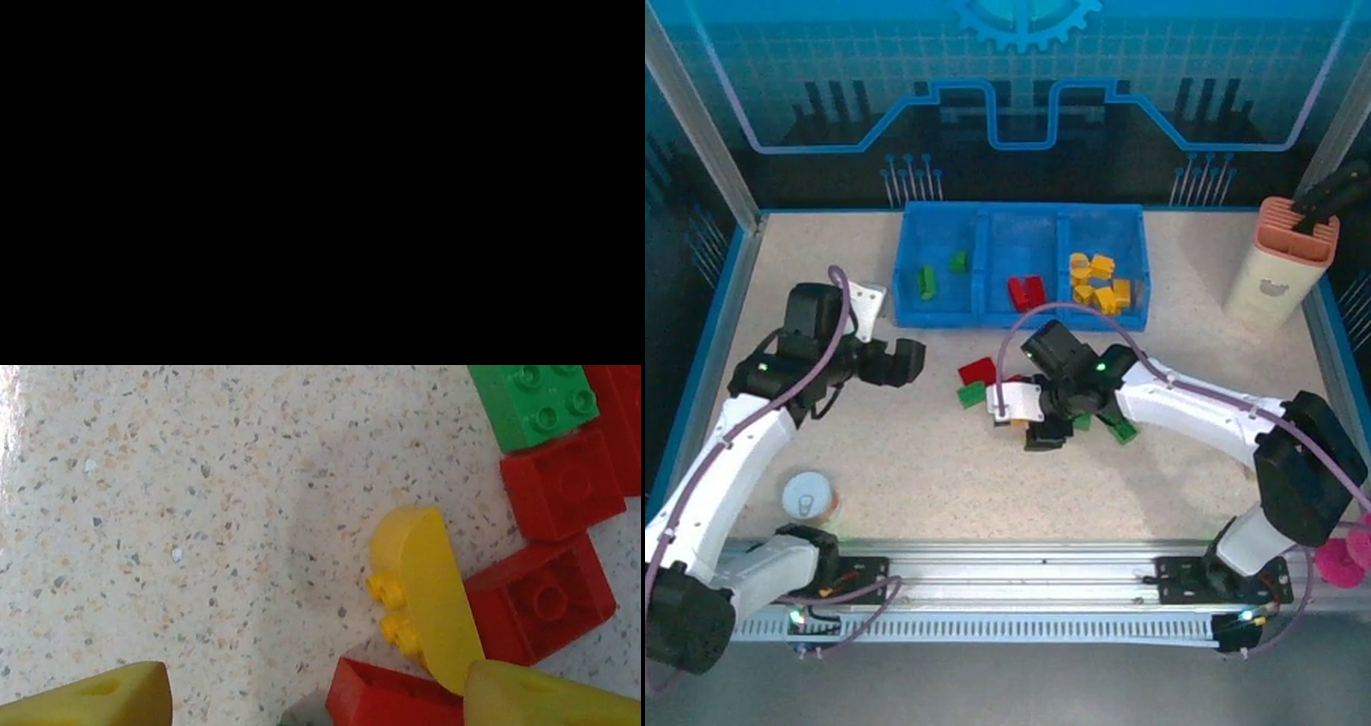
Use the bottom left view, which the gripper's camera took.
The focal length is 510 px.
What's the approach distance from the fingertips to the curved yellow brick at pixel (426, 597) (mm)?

61mm

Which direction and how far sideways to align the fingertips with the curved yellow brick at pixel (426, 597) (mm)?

right by 35mm

